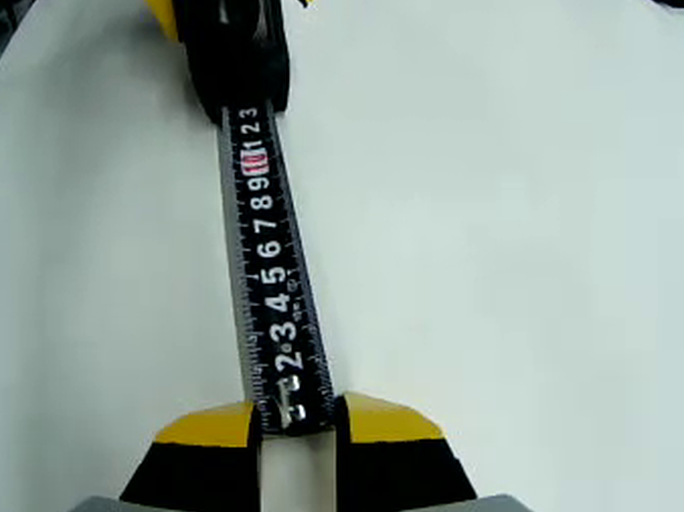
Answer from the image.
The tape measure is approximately 2.5 cm in width.
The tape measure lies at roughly 12.1 cm from the camera.
